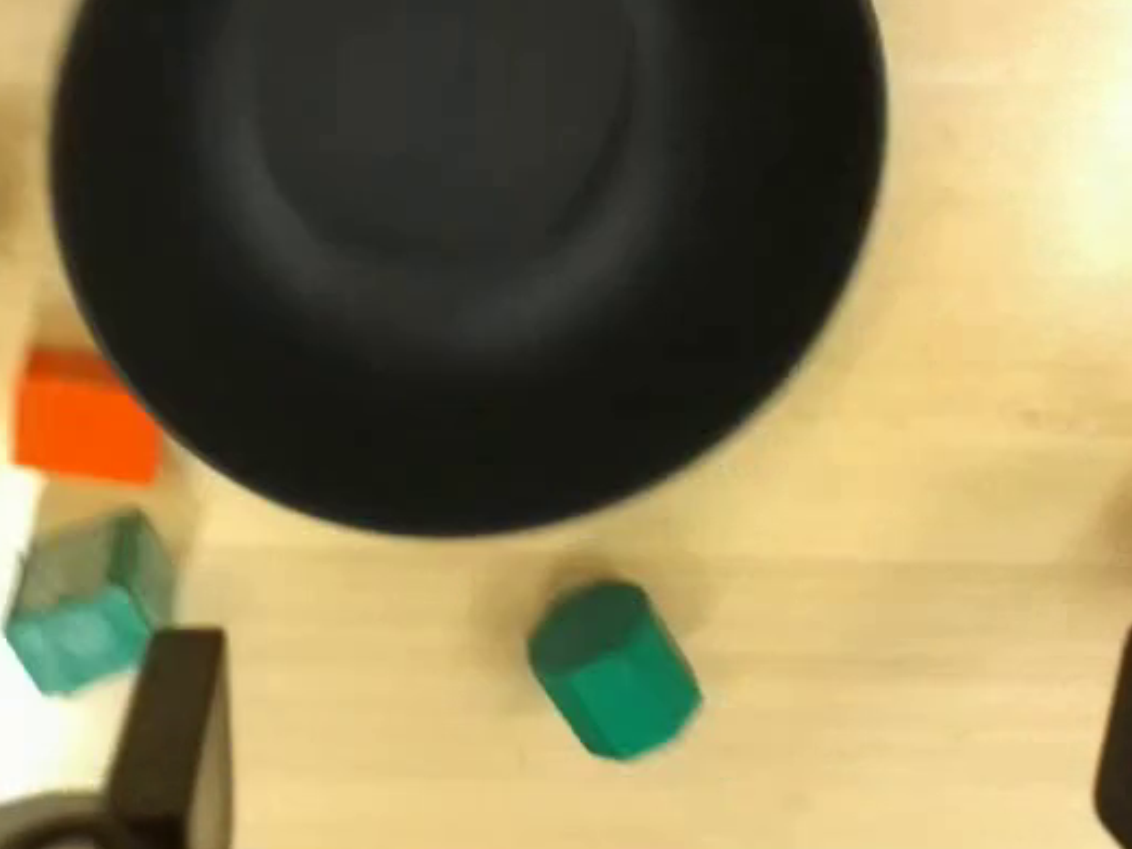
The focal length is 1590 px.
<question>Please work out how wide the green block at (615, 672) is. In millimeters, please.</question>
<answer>39 mm</answer>
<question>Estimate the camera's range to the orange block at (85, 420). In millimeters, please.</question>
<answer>402 mm</answer>
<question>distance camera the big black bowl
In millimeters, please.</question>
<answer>371 mm</answer>
